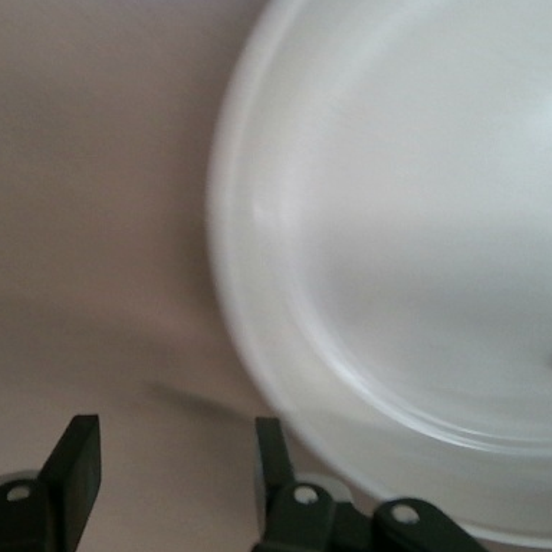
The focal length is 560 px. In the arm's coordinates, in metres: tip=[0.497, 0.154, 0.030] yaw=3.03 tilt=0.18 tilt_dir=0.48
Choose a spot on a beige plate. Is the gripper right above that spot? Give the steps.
Beige plate: pixel (427, 187)
Where the gripper would land: (199, 393)
Offset right in the picture: about 0.072 m
Offset up in the picture: about 0.074 m
Picture right, in the arm's axes = (cos(yaw), sin(yaw)) = (cos(3.03), sin(3.03)) = (-0.994, 0.111)
Picture up, in the arm's axes = (-sin(yaw), cos(yaw)) = (-0.111, -0.994)
Move = offset right * picture right + offset up * picture up = 0.072 * (-0.994, 0.111) + 0.074 * (-0.111, -0.994) = (-0.080, -0.066) m
Goal = tip + move = (0.497, 0.154) + (-0.080, -0.066) = (0.417, 0.088) m
Length of the move = sqrt((-0.080)^2 + (-0.066)^2) = 0.104 m
Lined up (within 0.02 m)? 0.104 >= 0.02, so no
